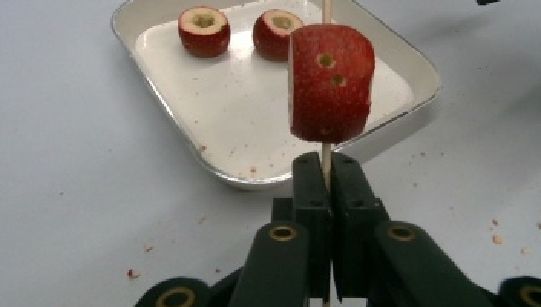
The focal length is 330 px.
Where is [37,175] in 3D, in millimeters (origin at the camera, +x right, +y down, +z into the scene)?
(-99, 10, 145)

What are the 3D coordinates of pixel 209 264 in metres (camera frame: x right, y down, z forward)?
(-0.024, 0.043, 0.130)

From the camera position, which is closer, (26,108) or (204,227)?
(204,227)

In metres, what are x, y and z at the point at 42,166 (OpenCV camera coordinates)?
(-0.099, 0.006, 0.148)

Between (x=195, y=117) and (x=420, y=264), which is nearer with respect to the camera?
(x=420, y=264)

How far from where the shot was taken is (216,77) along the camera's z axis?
189mm

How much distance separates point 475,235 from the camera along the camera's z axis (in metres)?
0.149

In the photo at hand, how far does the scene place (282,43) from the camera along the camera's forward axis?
0.189 meters

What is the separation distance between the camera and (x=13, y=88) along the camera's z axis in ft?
0.569

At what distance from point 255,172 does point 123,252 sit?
0.063 metres

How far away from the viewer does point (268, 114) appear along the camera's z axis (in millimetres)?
177

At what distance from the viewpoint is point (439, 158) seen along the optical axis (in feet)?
0.574

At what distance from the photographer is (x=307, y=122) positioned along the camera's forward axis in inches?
2.94

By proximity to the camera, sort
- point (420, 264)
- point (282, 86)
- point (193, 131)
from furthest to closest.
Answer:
point (282, 86), point (193, 131), point (420, 264)

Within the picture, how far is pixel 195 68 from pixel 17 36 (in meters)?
0.103

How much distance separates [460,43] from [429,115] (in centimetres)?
9.5

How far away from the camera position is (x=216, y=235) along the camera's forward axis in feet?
0.450

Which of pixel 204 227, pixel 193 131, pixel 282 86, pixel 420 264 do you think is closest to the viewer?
pixel 420 264

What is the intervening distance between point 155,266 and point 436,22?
0.267 meters

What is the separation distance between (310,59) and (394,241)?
4.0 centimetres

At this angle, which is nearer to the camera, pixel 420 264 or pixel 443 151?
pixel 420 264

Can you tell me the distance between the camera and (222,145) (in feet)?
0.532

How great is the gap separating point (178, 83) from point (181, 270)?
0.101 meters
